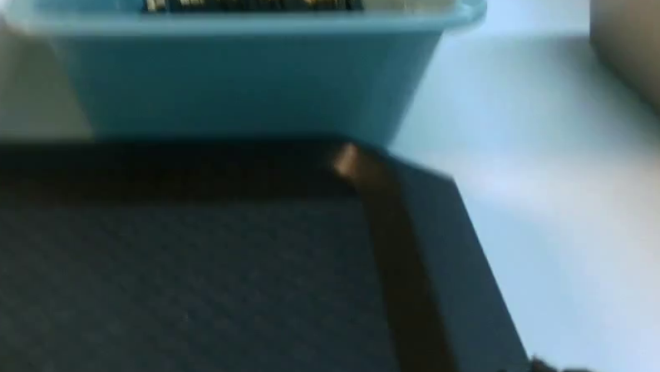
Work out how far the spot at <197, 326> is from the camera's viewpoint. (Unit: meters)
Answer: Looks like 0.285 m.
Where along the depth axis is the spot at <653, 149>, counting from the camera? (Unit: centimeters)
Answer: Around 43.3 cm.
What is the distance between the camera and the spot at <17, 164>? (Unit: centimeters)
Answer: Depth: 36.8 cm.
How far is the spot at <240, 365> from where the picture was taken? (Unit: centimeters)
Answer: 27.0 cm from the camera.
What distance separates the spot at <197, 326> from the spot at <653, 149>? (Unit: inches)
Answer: Around 11.1 in.
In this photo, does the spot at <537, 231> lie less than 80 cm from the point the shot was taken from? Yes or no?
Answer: Yes
